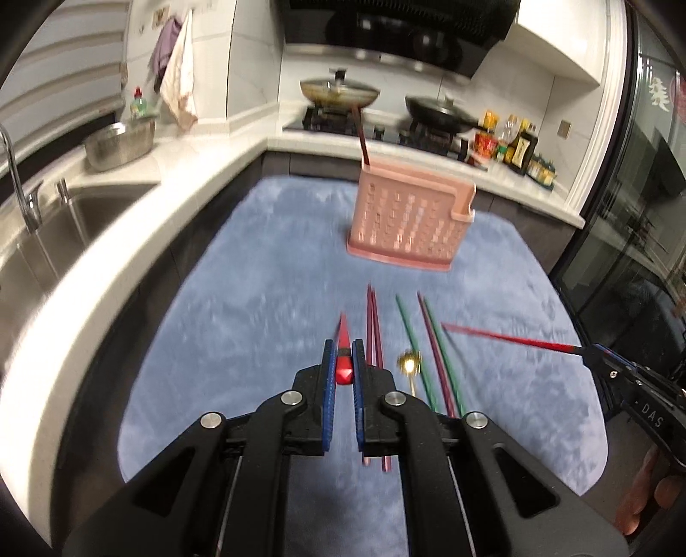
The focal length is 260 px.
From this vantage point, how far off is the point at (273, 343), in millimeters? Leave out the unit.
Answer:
295
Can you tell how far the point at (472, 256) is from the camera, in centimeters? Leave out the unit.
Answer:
48.4
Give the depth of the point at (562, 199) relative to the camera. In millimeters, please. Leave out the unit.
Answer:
917
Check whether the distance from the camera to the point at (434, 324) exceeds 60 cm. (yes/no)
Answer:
No.
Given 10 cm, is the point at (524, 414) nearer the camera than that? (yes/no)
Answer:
No.
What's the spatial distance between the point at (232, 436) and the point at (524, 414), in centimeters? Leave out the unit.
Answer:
35.4
